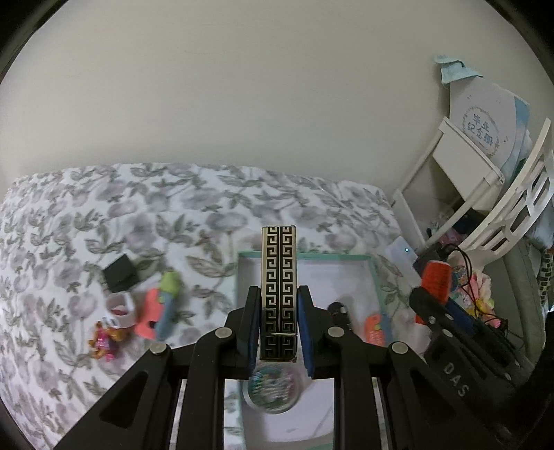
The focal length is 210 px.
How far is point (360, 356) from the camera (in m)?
0.06
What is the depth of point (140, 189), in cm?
36.2
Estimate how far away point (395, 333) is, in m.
0.30
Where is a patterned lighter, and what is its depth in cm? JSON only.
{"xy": [278, 290], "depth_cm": 11.2}
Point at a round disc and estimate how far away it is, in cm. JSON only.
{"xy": [273, 391], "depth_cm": 20.4}
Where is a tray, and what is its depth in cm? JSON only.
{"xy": [305, 257], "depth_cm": 33.0}
